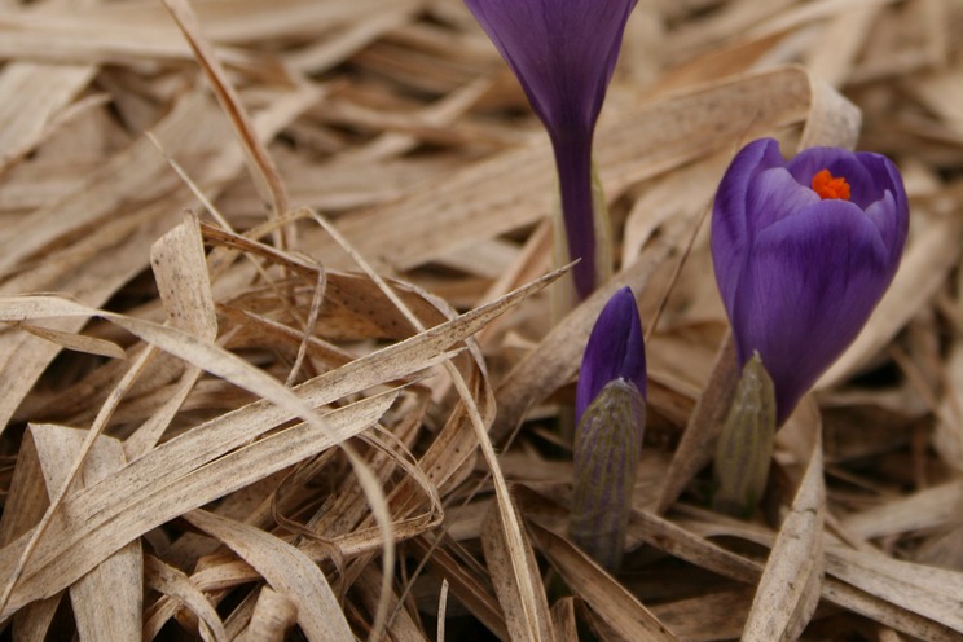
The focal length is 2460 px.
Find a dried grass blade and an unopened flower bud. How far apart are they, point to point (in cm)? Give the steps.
Dried grass blade: at (104, 596), depth ≈ 33.6 cm
Unopened flower bud: at (608, 430), depth ≈ 34.0 cm
Offset across the image ≈ 7.2 cm
Depth offset = 34.0 − 33.6 = 0.4 cm
Total distance = √(offset across the image² + depth offset²) = √(7.2² + 0.4²) = 7.2 cm
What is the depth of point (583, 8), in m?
0.322
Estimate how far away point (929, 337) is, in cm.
42.1
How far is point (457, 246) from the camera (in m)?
0.402
